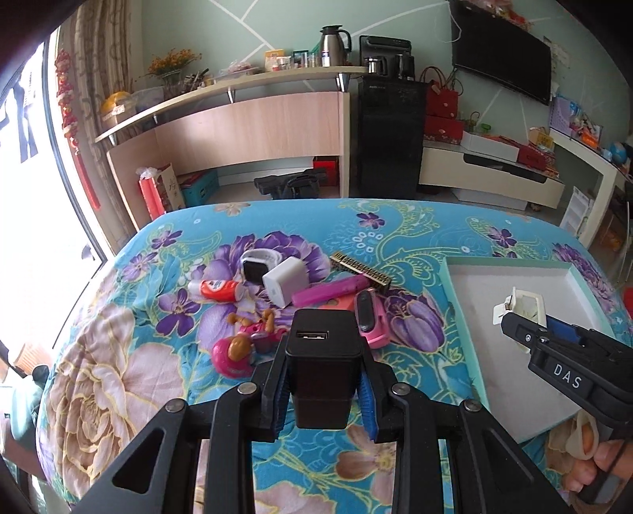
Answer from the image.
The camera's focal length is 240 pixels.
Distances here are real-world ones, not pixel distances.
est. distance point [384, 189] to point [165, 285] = 1.232 m.
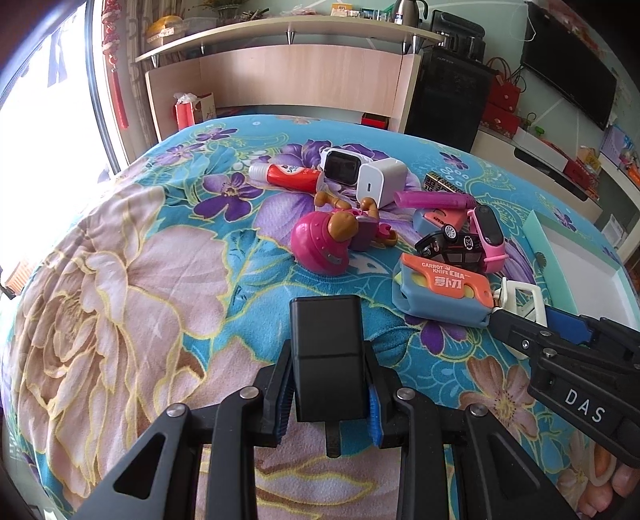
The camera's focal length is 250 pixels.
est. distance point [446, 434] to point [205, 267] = 0.167 m.
